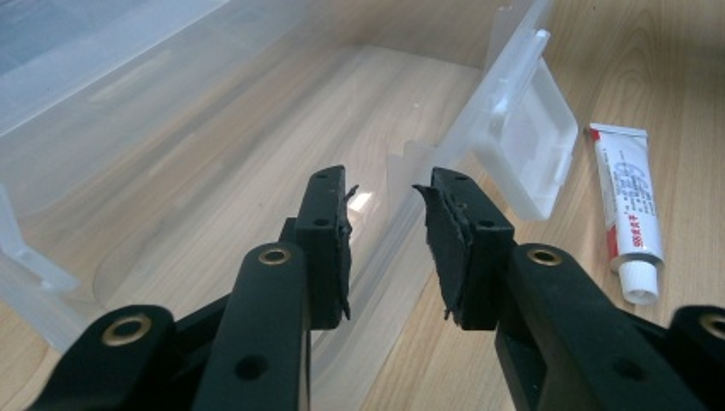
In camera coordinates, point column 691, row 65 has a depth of 30 cm.
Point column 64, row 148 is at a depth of 29 cm.
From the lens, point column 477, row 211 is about 9 cm away.
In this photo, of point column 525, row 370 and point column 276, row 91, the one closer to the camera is point column 525, row 370.
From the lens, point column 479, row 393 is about 16 cm away.
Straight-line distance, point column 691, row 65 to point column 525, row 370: 36 cm.
